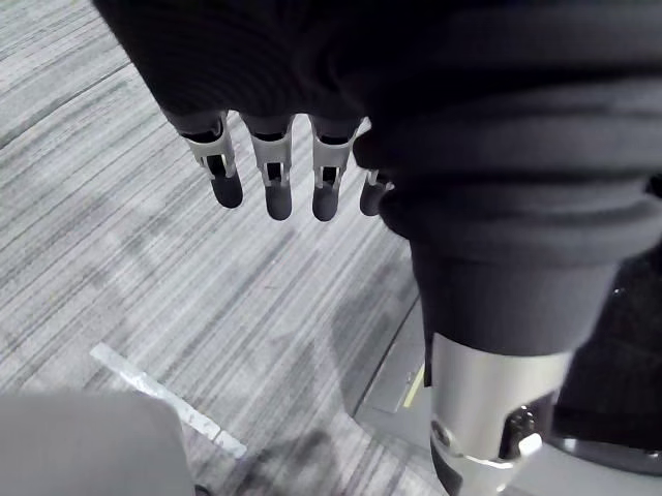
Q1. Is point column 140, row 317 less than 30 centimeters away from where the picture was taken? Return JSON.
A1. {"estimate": false}

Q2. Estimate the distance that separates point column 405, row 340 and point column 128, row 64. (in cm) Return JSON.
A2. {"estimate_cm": 77.0}

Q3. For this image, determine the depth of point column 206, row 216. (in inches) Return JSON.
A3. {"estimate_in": 22.8}

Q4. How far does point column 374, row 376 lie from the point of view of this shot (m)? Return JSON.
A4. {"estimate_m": 0.654}

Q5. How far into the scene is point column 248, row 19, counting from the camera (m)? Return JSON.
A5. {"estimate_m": 0.059}

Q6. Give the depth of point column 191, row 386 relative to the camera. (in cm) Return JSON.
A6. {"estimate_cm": 51.8}

